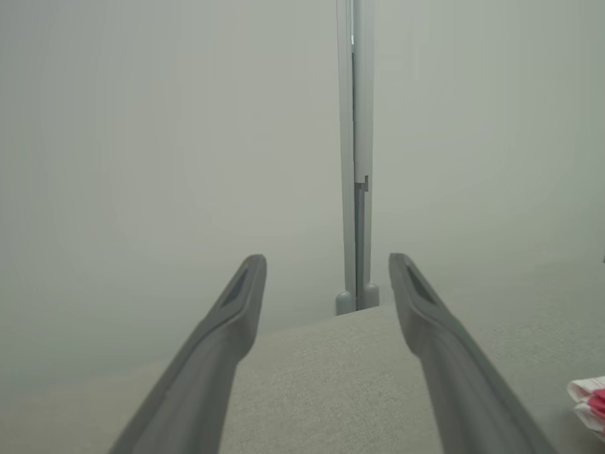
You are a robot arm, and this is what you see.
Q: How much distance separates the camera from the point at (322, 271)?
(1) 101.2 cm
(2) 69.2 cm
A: (2)
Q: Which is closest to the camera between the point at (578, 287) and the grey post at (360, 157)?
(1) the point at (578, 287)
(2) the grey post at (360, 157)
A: (1)
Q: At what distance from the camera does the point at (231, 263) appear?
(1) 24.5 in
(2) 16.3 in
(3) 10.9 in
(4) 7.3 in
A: (1)
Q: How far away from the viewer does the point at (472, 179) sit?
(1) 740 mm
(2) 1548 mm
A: (1)
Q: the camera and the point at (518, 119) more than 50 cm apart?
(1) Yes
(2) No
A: (1)
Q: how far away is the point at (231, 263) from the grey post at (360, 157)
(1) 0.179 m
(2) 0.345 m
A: (2)
